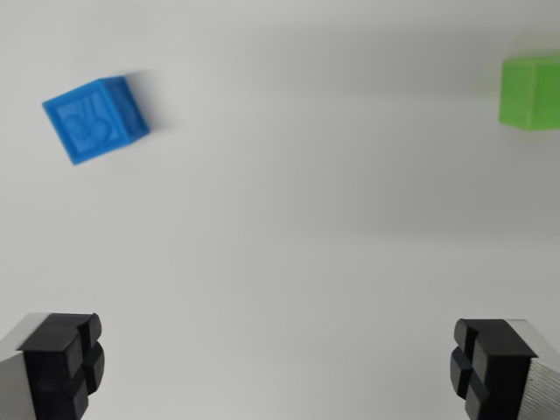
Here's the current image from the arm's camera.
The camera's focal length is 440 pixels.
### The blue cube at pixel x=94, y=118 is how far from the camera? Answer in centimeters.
The depth is 35.9 cm.

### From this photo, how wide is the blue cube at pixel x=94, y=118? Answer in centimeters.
7.1 cm, roughly.

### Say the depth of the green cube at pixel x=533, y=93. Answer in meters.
0.344 m from the camera.

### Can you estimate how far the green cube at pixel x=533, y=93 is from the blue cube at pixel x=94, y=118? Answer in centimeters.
That's roughly 34.5 cm.

